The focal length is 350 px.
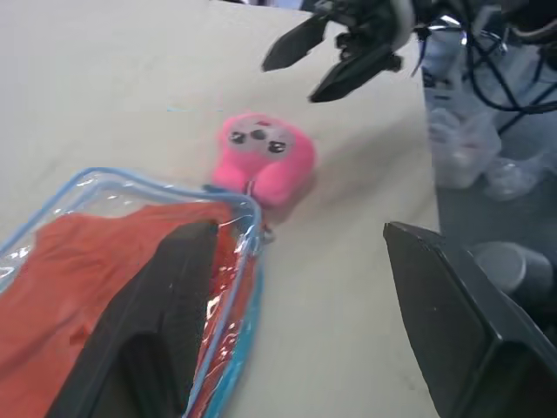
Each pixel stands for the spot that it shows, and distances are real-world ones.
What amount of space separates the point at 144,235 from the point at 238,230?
0.067m

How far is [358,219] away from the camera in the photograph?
29.2 centimetres

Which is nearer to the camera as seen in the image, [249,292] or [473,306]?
[473,306]

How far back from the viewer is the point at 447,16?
1.030ft

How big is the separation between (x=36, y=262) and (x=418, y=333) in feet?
0.841

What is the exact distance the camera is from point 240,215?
275 millimetres

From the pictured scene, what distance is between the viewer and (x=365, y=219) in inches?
11.51

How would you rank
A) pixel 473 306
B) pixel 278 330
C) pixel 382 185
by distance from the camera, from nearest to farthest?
1. pixel 473 306
2. pixel 278 330
3. pixel 382 185

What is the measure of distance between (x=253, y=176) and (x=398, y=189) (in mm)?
133

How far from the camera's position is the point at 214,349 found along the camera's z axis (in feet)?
0.695

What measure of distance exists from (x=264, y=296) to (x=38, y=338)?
14.0 cm

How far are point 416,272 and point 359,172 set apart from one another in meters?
0.256

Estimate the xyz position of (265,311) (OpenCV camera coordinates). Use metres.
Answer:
(-0.009, 0.069, 0.235)

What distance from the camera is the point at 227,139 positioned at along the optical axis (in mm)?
339

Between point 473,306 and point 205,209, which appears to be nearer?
point 473,306

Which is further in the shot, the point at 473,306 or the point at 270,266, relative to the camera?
the point at 270,266

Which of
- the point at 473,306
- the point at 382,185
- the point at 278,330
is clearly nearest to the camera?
the point at 473,306

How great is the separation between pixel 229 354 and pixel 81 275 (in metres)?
0.112

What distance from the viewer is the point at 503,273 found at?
0.373 meters

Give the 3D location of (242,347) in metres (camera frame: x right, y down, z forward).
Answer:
(-0.023, 0.087, 0.217)

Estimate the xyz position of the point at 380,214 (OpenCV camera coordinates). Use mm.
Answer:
(88, 4, 296)

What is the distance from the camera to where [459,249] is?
76 mm

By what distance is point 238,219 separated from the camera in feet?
0.891
